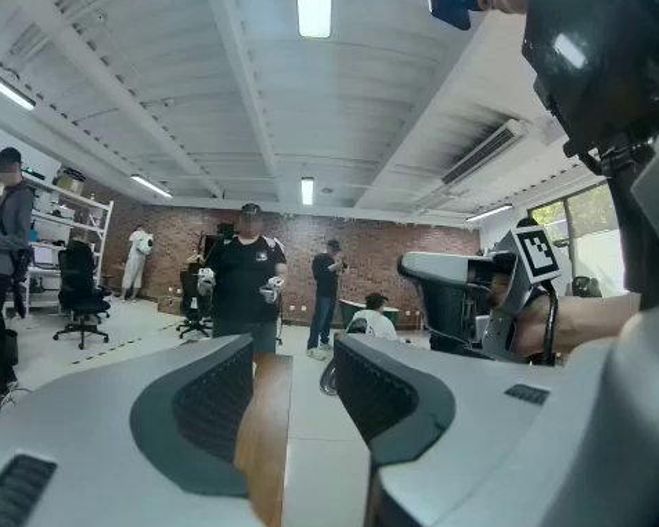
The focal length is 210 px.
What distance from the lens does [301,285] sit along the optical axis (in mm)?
4784

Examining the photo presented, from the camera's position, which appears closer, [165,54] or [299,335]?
[165,54]

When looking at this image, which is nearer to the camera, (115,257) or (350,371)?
(350,371)

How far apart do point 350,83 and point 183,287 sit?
3457 millimetres

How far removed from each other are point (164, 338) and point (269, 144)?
10.798 feet

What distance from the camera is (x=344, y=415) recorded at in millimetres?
1960

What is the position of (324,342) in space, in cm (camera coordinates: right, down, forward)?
(-6.1, 131.9, 346.8)

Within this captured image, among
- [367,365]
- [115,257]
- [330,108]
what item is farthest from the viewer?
[115,257]

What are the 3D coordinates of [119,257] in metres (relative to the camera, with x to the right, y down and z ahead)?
(-5.107, 0.069, 3.667)

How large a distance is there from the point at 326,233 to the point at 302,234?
0.56 metres

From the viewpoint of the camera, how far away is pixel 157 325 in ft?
9.40

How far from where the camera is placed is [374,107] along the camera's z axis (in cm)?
195.7

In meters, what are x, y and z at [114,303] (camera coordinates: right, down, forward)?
(-4.397, 1.052, 3.050)

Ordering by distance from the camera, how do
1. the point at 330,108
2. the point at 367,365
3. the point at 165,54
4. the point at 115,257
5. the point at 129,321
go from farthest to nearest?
the point at 115,257, the point at 129,321, the point at 330,108, the point at 165,54, the point at 367,365

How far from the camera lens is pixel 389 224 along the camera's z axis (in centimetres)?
522.8

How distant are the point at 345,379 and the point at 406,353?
0.04 meters

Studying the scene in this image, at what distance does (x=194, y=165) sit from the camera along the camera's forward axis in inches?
121.92

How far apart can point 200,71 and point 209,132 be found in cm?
110.7

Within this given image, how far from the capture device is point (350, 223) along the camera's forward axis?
504.5cm

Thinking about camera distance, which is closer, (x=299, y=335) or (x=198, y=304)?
(x=198, y=304)

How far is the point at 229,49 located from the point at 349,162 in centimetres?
250.1

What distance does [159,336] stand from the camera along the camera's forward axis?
251.9 centimetres

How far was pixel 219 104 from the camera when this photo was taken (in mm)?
1759
